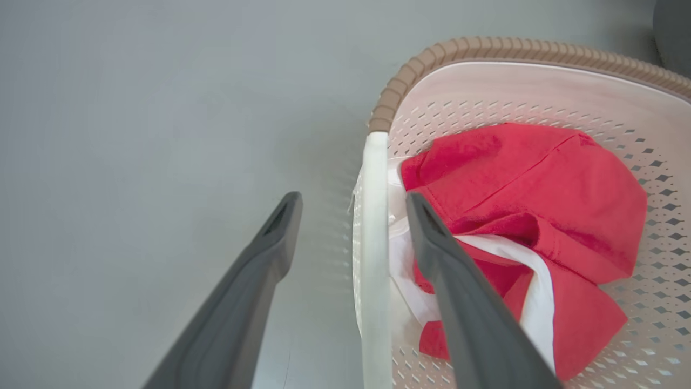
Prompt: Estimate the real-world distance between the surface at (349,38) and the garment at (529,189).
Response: Approximately 24.2 cm

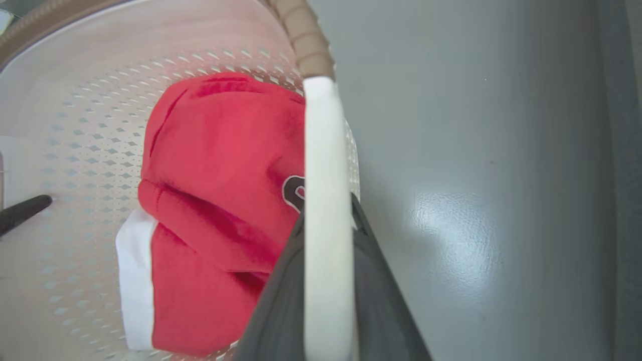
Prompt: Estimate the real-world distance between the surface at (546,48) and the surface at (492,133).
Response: Approximately 10.3 cm

